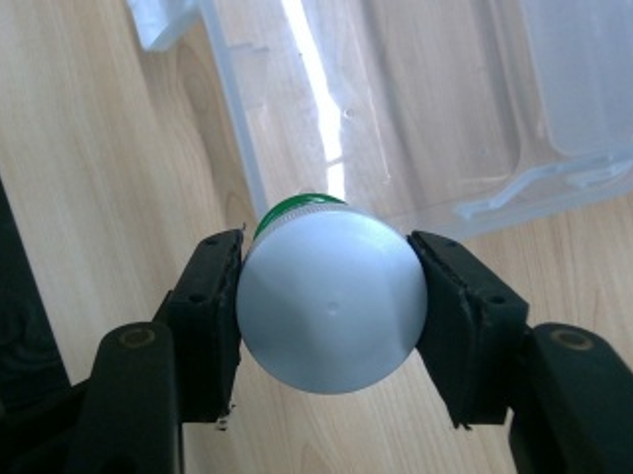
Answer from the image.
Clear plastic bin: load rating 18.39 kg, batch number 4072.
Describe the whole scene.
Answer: A black two-fingered gripper is holding an object with a round, silvery-grey top and a bit of green showing at its edge. Behind it, a clear plastic bin sits on a light wood-grain surface. A dark area is visible at the left edge.
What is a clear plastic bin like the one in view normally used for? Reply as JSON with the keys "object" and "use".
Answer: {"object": "clear plastic bin", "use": "storing and organizing items"}
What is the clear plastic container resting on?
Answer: A light wood-grain surface
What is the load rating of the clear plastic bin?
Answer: The clear plastic bin has a load rating of 18.39 kg.
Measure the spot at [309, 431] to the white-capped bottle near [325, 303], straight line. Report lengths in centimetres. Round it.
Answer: Approximately 23 centimetres.
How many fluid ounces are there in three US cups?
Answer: There are 24 US fluid ounces in three US cups.
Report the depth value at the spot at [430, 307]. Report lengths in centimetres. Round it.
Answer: The spot at [430, 307] sits about 9 centimetres away.
